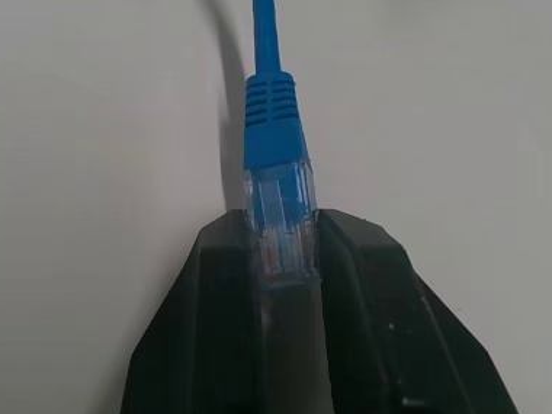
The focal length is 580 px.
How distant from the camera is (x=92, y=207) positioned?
11.2 cm

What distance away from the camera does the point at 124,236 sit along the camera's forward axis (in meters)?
0.11

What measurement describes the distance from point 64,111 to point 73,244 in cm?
3.2

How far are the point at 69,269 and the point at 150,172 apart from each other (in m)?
0.03

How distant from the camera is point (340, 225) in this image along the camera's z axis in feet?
0.28

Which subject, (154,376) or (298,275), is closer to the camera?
(154,376)

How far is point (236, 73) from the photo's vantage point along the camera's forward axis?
0.438ft

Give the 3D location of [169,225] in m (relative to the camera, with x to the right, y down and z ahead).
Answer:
(-0.021, 0.004, 0.113)

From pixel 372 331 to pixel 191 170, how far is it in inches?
2.52

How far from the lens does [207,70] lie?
133 millimetres

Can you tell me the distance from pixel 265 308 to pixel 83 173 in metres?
0.05

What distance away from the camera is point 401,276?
2.94 inches

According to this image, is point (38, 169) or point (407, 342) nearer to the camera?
point (407, 342)

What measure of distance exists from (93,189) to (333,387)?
0.06 metres

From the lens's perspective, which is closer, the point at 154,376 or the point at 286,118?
the point at 154,376

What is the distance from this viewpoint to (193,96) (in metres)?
0.13

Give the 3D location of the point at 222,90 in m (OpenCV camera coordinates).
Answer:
(-0.012, -0.027, 0.131)

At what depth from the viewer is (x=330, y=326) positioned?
80 mm

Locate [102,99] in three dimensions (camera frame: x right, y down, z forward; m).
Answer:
(-0.038, -0.024, 0.124)

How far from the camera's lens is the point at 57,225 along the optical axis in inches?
4.26
